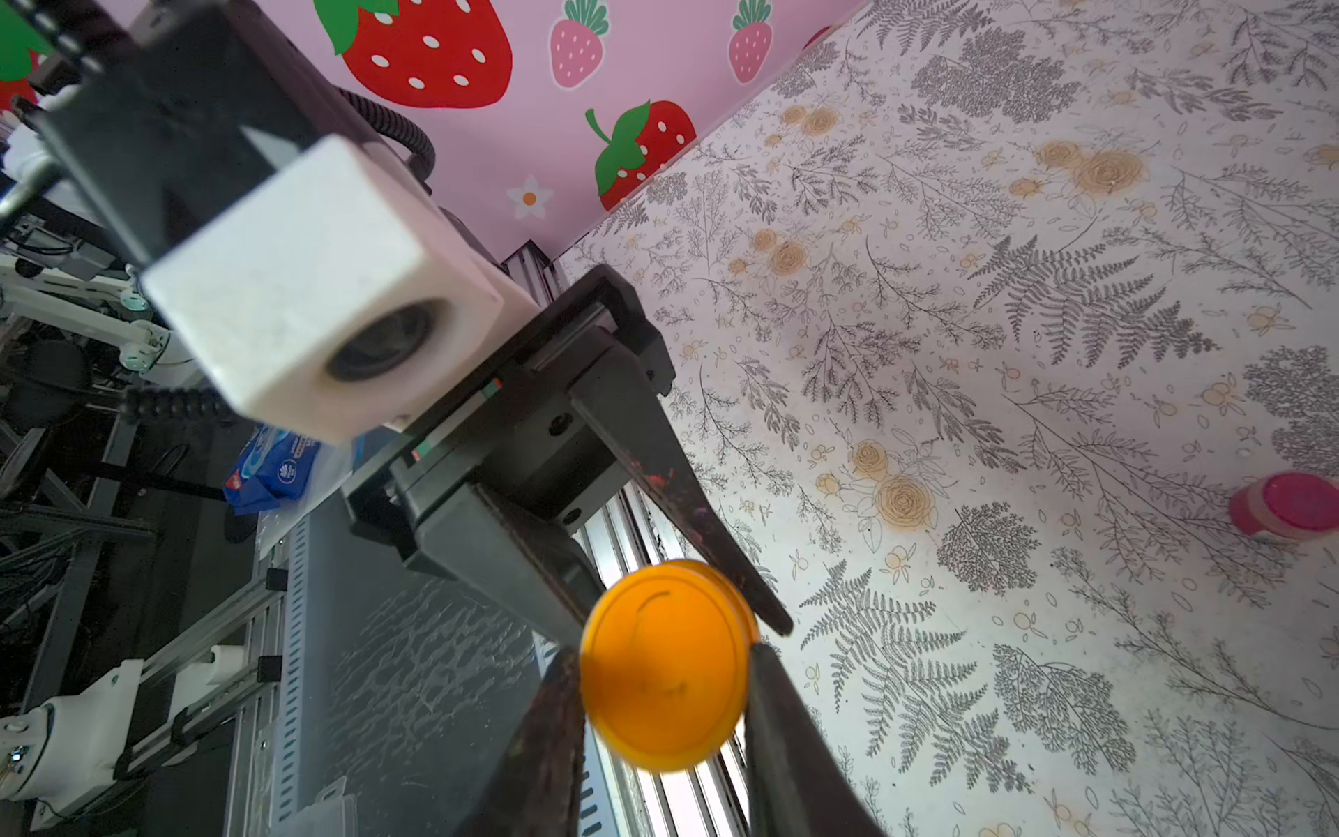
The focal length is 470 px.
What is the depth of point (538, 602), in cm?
11.3
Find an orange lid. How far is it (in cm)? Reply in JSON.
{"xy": [671, 629], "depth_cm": 8.9}
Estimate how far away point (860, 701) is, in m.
0.33
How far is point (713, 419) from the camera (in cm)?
46.9
